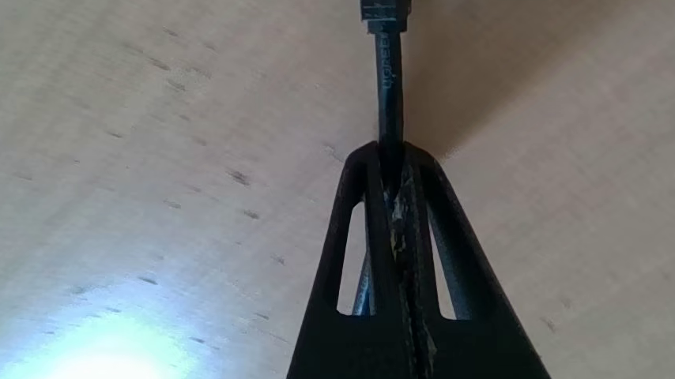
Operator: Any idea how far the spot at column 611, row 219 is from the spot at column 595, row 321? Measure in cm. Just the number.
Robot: 2.8
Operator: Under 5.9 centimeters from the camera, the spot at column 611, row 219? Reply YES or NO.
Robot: NO
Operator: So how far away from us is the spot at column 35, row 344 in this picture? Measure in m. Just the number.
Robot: 0.143
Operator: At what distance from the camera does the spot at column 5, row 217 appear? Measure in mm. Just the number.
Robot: 120
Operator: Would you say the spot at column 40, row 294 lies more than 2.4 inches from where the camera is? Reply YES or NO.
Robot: YES
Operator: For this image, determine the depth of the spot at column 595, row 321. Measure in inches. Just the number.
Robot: 4.7
